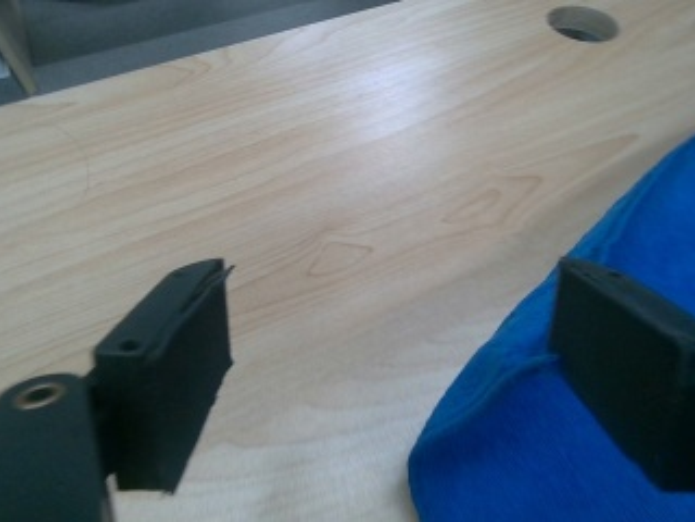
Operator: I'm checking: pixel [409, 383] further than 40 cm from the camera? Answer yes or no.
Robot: no
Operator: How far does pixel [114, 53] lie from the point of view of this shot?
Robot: 128.6 cm
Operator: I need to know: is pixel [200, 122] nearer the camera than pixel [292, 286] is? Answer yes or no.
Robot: no
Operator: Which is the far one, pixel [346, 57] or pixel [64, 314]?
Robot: pixel [346, 57]
